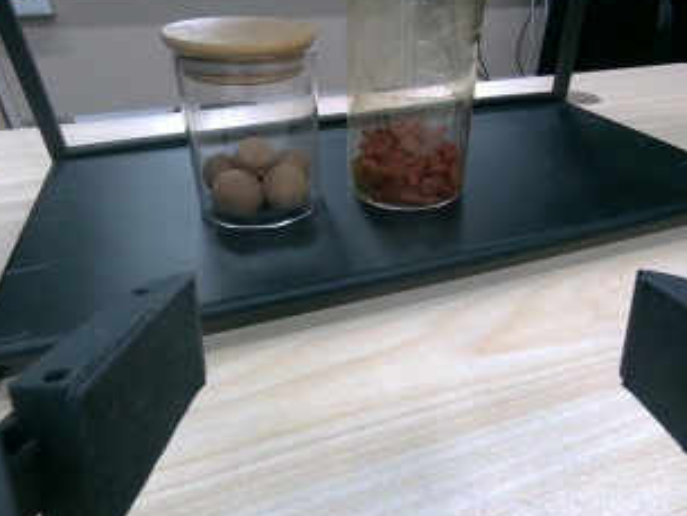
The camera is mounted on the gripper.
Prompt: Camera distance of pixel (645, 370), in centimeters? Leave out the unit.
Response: 8.0

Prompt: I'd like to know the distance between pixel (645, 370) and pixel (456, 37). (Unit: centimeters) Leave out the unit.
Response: 17.7

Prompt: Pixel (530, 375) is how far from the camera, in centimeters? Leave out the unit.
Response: 17.0

